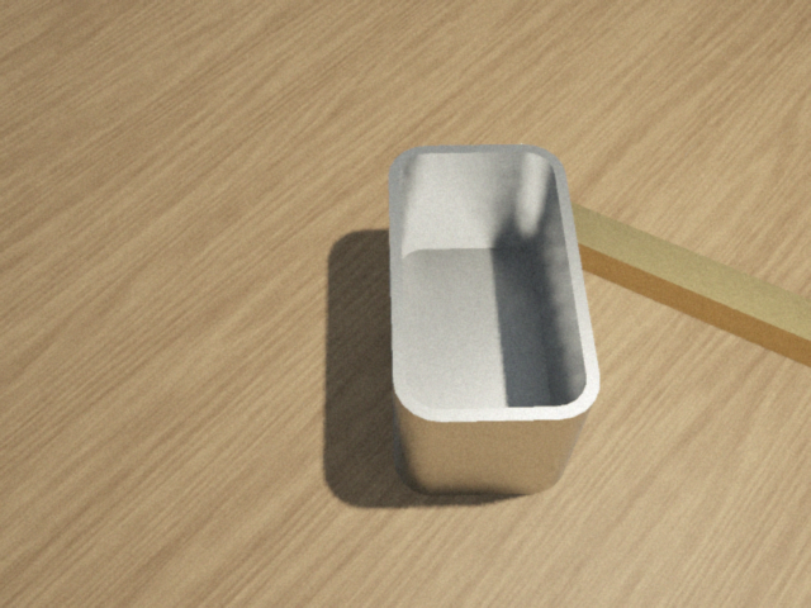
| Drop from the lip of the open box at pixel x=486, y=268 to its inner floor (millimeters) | 93 |
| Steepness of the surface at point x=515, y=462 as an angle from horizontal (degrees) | 90 |
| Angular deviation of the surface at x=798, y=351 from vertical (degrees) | 0 |
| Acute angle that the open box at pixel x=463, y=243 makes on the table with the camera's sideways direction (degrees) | 88 |
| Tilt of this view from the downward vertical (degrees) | 33 |
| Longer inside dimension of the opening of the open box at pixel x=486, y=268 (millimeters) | 162 |
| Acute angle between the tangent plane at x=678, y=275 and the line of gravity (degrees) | 90 |
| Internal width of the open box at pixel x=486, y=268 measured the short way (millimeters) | 88 |
